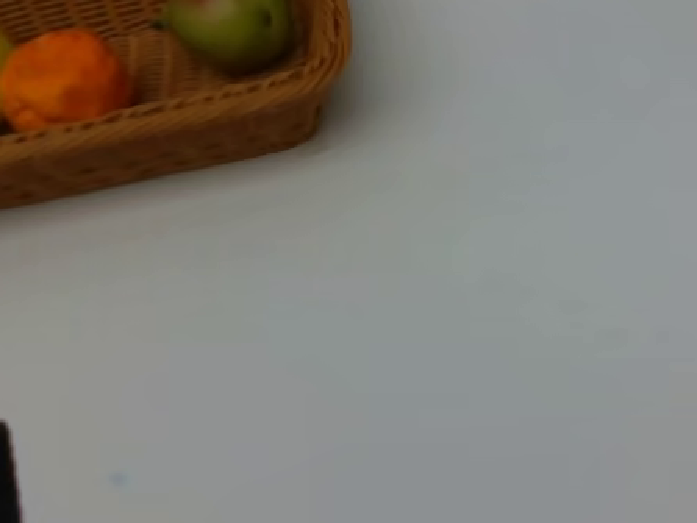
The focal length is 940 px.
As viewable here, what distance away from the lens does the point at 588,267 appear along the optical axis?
1.492 ft

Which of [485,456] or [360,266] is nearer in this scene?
[485,456]

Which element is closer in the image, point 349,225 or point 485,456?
point 485,456

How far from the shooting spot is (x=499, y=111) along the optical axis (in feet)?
1.759

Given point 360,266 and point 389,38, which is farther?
point 389,38

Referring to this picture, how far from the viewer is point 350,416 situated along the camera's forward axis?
43.3cm

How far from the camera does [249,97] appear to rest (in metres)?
0.489

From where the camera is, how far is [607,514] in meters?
0.379

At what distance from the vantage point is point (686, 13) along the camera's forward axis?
553 mm

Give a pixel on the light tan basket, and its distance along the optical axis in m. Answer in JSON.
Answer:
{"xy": [102, 141], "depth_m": 0.500}

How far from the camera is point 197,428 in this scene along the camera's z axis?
0.447 metres

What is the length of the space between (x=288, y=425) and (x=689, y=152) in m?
0.248

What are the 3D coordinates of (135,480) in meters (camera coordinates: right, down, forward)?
(-0.097, 0.099, 0.438)

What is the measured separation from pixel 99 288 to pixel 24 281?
0.048 m

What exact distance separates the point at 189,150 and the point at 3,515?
1.408 ft

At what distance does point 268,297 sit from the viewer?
0.487 m

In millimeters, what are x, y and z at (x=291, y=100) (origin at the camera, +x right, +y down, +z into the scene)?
(-30, -84, 487)

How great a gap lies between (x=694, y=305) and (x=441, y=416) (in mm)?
126
